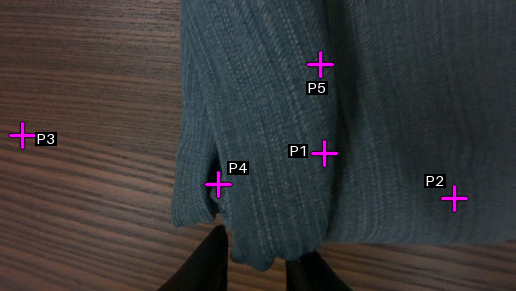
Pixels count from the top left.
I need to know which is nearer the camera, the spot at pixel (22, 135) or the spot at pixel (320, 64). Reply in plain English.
Weighing the spot at pixel (22, 135) against the spot at pixel (320, 64) for camera distance, the nearer is the spot at pixel (320, 64).
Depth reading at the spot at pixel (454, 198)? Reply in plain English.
Measured from the camera, the spot at pixel (454, 198) is 9.6 cm away.
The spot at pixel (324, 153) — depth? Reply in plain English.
The estimated depth of the spot at pixel (324, 153) from the camera is 7.7 cm.
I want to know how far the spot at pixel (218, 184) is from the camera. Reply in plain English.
The camera is separated from the spot at pixel (218, 184) by 9.0 cm.
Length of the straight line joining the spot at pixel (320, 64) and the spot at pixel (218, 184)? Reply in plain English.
The distance separating the spot at pixel (320, 64) and the spot at pixel (218, 184) is roughly 5.1 cm.
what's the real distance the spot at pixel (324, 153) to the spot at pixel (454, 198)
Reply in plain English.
A string stretched from the spot at pixel (324, 153) to the spot at pixel (454, 198) would measure 5.9 cm.
